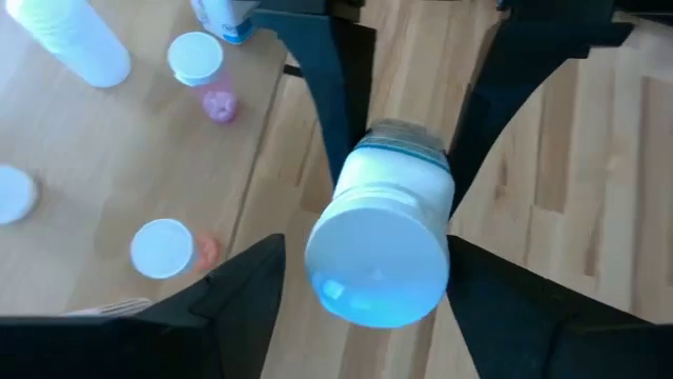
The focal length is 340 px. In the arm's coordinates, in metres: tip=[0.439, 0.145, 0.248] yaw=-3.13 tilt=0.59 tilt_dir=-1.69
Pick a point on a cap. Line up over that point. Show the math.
Cap: at (379, 258)
Where the gripper would land: (370, 251)
Offset right in the picture ~ -0.001 m
Offset up in the picture ~ -0.003 m
Picture right, in the arm's axes = (cos(yaw), sin(yaw)) = (cos(-3.13), sin(-3.13)) = (-1.000, -0.012)
Picture up, in the arm's axes = (-sin(yaw), cos(yaw)) = (0.012, -1.000)
Move = offset right * picture right + offset up * picture up = -0.001 * (-1.000, -0.012) + (-0.003) * (0.012, -1.000) = (0.001, 0.003) m
Target = tip + move = (0.439, 0.145) + (0.001, 0.003) = (0.440, 0.148) m
Distance to move = sqrt(0.001**2 + 0.003**2) = 0.003 m
Lined up to begin with (within 0.02 m)? 0.003 < 0.02, so yes
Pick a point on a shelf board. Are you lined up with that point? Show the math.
Shelf board: at (106, 179)
Where the gripper would land: (370, 251)
Offset right in the picture ~ -0.146 m
Offset up in the picture ~ 0.051 m
Picture right, in the arm's axes = (cos(yaw), sin(yaw)) = (cos(-3.13), sin(-3.13)) = (-1.000, -0.012)
Picture up, in the arm's axes = (-sin(yaw), cos(yaw)) = (0.012, -1.000)
Move = offset right * picture right + offset up * picture up = -0.146 * (-1.000, -0.012) + 0.051 * (0.012, -1.000) = (0.147, -0.049) m
Target = tip + move = (0.439, 0.145) + (0.147, -0.049) = (0.586, 0.096) m
Distance to move = sqrt(0.147**2 + (-0.049)**2) = 0.155 m
Lined up (within 0.02 m)? 0.155 >= 0.02, so no
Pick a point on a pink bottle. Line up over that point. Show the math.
Pink bottle: at (201, 67)
Where the gripper would land: (370, 251)
Offset right in the picture ~ -0.075 m
Offset up in the picture ~ 0.093 m
Picture right, in the arm's axes = (cos(yaw), sin(yaw)) = (cos(-3.13), sin(-3.13)) = (-1.000, -0.012)
Picture up, in the arm's axes = (-sin(yaw), cos(yaw)) = (0.012, -1.000)
Move = offset right * picture right + offset up * picture up = -0.075 * (-1.000, -0.012) + 0.093 * (0.012, -1.000) = (0.076, -0.092) m
Target = tip + move = (0.439, 0.145) + (0.076, -0.092) = (0.515, 0.053) m
Distance to move = sqrt(0.076**2 + (-0.092)**2) = 0.119 m
Lined up to begin with (within 0.02 m)? 0.119 >= 0.02, so no
